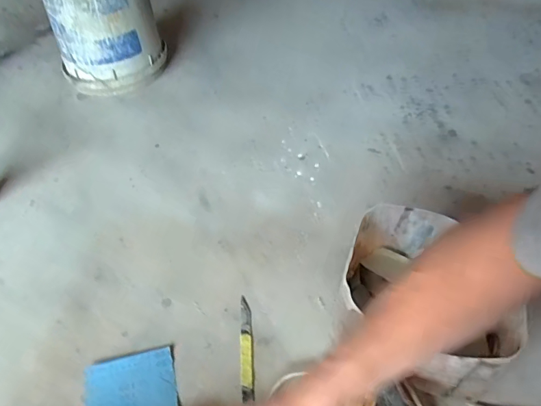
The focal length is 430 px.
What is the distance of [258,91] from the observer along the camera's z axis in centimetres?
120.6

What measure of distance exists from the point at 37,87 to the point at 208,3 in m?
0.702

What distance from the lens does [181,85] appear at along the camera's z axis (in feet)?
3.926

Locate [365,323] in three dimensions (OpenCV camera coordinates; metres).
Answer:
(0.080, 0.103, 0.379)

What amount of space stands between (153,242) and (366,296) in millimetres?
420

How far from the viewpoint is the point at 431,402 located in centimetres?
65.0

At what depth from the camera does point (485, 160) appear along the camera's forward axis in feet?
3.109

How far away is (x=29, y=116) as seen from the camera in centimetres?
108.7

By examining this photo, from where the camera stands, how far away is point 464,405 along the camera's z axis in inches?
25.30

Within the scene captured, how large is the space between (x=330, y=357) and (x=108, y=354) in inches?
18.35

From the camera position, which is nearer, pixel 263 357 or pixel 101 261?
pixel 263 357

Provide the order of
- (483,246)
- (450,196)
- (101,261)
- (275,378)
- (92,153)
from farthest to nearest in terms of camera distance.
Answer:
(92,153), (450,196), (101,261), (275,378), (483,246)

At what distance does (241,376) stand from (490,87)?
94.1cm

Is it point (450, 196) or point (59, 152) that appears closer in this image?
point (450, 196)

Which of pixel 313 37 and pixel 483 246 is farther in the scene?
pixel 313 37

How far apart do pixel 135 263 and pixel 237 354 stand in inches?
10.58

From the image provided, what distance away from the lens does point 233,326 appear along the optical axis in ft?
2.379

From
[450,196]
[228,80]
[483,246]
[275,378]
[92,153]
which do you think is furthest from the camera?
[228,80]

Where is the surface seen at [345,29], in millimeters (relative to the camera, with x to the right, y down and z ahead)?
(227, -531, 1312)

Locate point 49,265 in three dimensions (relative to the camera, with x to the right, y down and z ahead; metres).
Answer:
(-0.426, 0.122, 0.796)

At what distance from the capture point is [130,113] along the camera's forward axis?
1113 mm

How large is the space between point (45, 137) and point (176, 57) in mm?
467

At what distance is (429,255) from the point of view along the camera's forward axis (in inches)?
14.76
